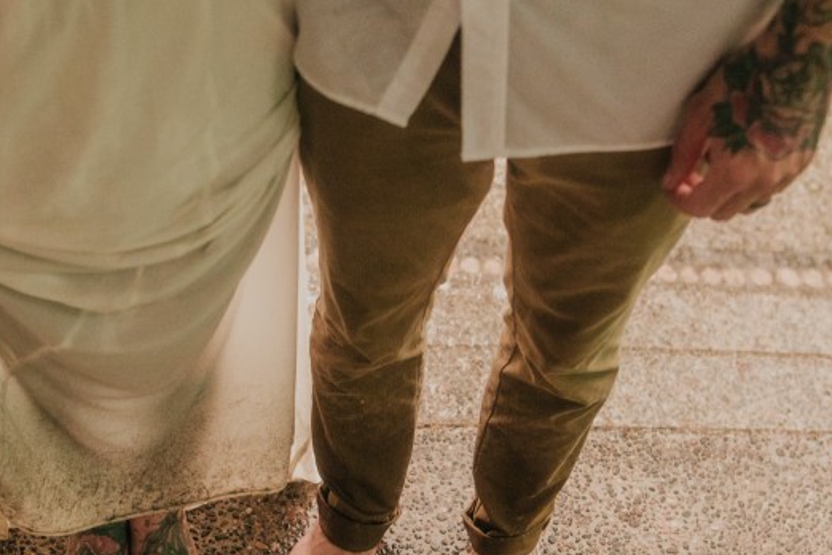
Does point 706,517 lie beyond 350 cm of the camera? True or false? False.
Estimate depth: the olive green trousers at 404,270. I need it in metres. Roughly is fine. 1.40 m.
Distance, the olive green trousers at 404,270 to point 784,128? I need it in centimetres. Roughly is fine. I'd say 45 cm.
